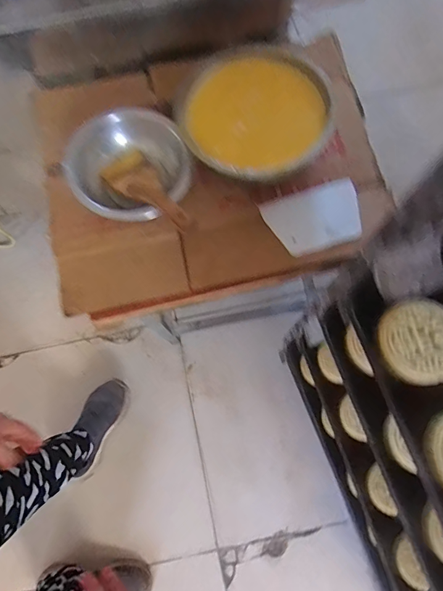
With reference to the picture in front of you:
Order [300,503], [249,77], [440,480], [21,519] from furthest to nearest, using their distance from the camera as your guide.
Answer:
[300,503]
[21,519]
[249,77]
[440,480]

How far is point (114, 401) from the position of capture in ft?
3.32

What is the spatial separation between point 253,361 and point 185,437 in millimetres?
282

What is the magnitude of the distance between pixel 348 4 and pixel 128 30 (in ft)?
4.56

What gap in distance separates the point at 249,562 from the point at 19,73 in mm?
1182

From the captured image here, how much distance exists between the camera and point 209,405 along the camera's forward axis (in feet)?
3.52

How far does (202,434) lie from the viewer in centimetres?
106.3

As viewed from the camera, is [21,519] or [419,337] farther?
[21,519]

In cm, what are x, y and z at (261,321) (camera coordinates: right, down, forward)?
(11.0, 7.1, 105.1)

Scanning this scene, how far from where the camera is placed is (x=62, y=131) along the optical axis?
71.1cm

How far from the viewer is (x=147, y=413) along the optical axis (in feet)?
3.56

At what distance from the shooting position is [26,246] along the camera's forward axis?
1161 mm

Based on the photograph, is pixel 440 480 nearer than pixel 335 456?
Yes

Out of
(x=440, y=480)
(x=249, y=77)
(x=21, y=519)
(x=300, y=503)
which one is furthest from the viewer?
(x=300, y=503)

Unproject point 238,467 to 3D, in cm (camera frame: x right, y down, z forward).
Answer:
(4.5, 45.6, 102.5)

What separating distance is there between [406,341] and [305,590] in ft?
3.00

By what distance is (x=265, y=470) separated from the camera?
1008mm

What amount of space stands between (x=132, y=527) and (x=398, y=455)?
0.85 metres

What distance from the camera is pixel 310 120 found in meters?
0.57

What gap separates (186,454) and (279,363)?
35.4cm

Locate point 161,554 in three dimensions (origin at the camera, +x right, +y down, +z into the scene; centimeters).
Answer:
(-15.2, 65.6, 98.2)

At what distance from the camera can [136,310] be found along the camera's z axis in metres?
0.59

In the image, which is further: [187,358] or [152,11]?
[187,358]
